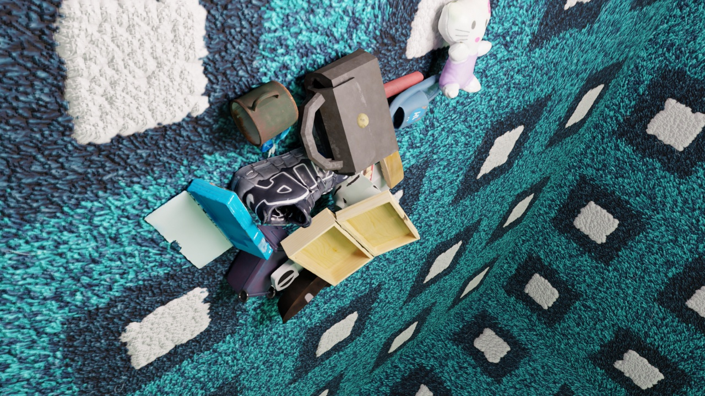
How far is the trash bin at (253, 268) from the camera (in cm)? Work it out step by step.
Edge pixels: (272, 225), (243, 301)
True span across the view ≈ 18.2 cm
Apparent span = √((272 - 243)² + (301 - 225)²) = 81 px
Focal length ≈ 510 px
Distance = focal length · true span / apparent span = 510 · 18.2 / 81 = 114.6 cm
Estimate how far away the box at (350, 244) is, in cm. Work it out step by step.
Edge pixels: (291, 260), (397, 202)
True span across the view ≈ 27.0 cm
Apparent span = √((397 - 291)² + (260 - 202)²) = 121 px
Distance = focal length · true span / apparent span = 510 · 27.0 / 121 = 113.8 cm
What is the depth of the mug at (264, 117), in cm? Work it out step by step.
Edge pixels: (238, 128), (290, 94)
True span across the view ≈ 10.2 cm
Apparent span = √((290 - 238)² + (128 - 94)²) = 62 px
Distance = focal length · true span / apparent span = 510 · 10.2 / 62 = 83.9 cm
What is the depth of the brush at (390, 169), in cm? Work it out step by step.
Edge pixels: (387, 156), (397, 184)
True span across the view ≈ 7.6 cm
Apparent span = √((397 - 387)² + (184 - 156)²) = 30 px
Distance = focal length · true span / apparent span = 510 · 7.6 / 30 = 129.2 cm
